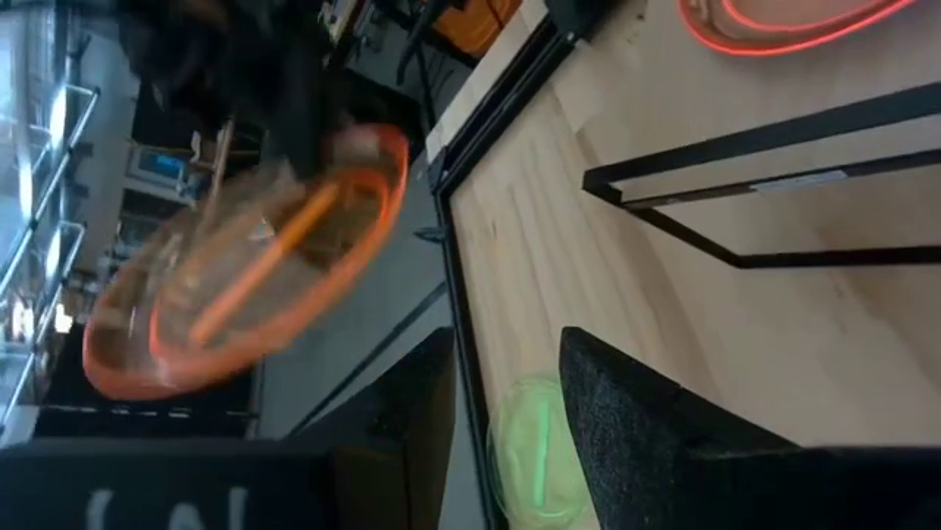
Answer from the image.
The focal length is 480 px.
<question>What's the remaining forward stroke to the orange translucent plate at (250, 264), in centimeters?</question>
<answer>About 13.7 centimeters, forward only.</answer>
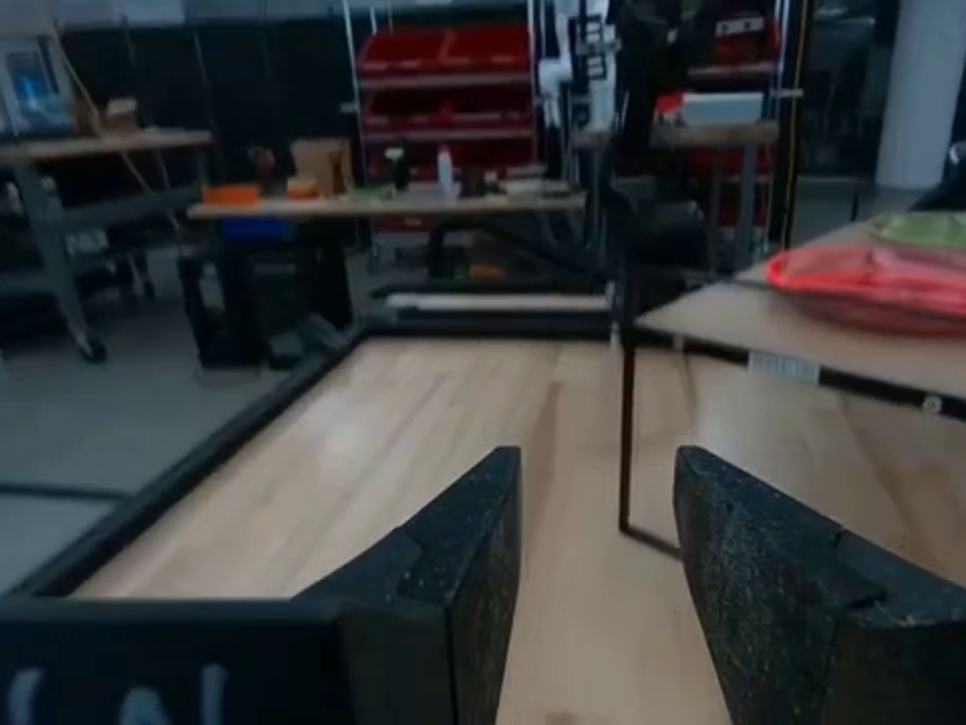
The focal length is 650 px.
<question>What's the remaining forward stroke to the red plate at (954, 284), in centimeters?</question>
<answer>About 30.0 centimeters, forward only.</answer>
